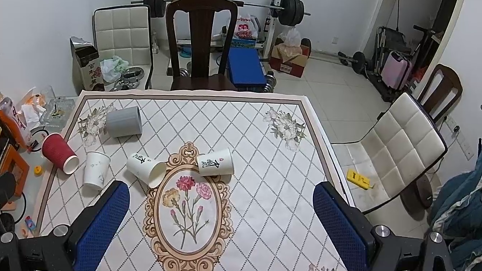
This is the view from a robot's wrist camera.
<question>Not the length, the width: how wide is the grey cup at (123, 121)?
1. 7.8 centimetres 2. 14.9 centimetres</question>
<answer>1</answer>
